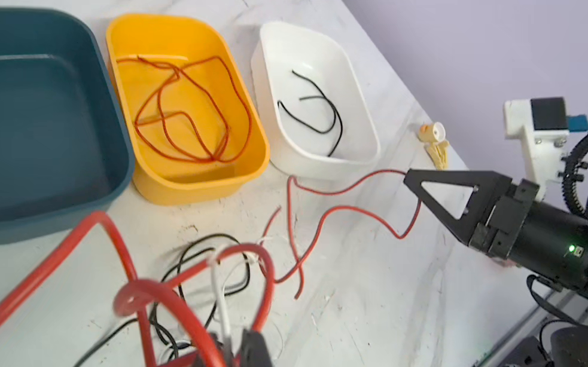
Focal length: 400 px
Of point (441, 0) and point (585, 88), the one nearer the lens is point (585, 88).
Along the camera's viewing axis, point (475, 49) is 31.5 inches out.
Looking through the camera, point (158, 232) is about 17.0 inches away.
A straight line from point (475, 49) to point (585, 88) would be 7.0 inches long.
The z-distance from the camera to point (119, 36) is 18.7 inches.
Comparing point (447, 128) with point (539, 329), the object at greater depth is point (447, 128).
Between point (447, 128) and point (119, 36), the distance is 26.4 inches.
